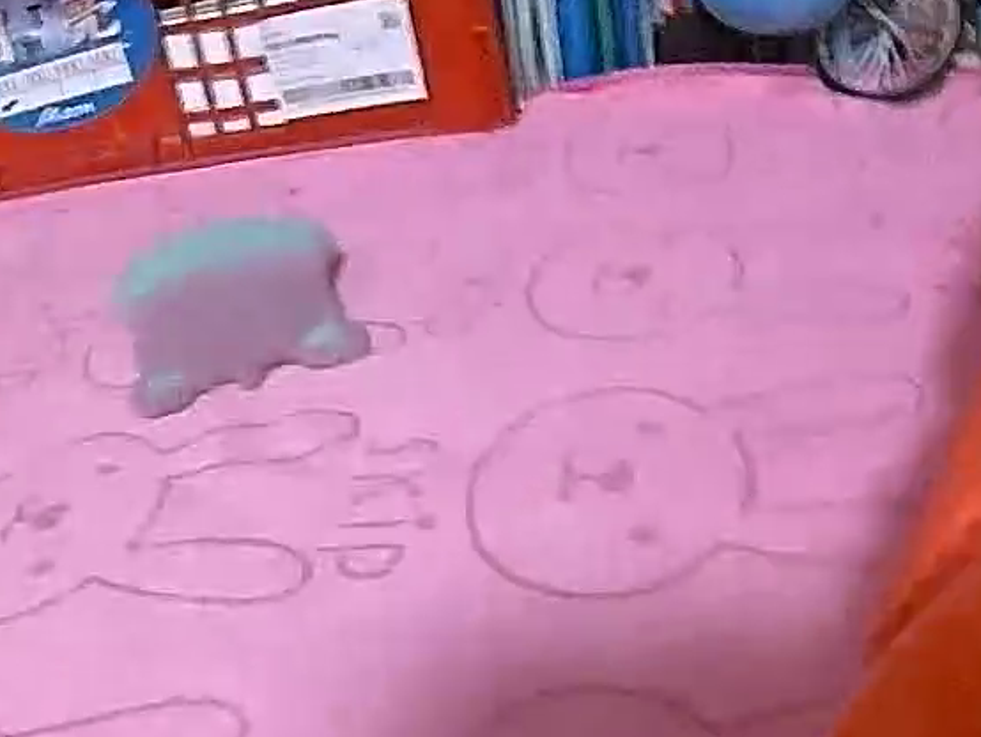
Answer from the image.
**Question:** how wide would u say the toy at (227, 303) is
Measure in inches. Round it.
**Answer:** 2 inches

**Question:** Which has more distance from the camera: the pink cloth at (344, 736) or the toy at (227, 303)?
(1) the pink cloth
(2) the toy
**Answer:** 2

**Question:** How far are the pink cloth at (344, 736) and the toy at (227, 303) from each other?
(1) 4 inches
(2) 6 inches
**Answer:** 2

